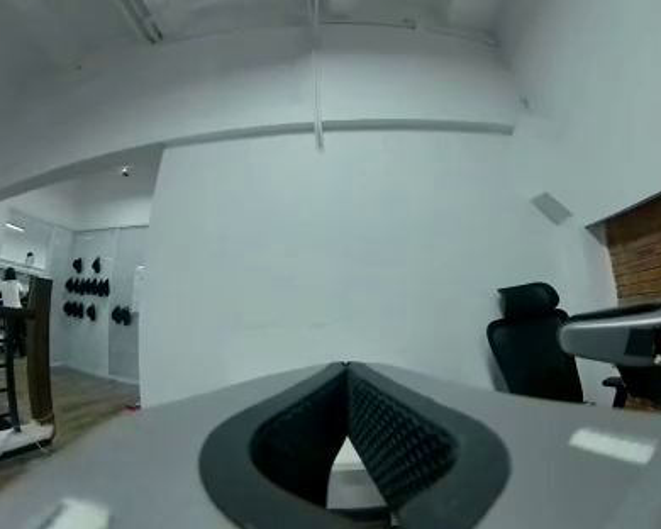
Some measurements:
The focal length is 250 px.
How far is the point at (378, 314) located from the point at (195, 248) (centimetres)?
Around 99 centimetres
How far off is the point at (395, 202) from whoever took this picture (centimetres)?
Around 127 centimetres
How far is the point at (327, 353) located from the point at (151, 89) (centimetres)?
Around 222 centimetres
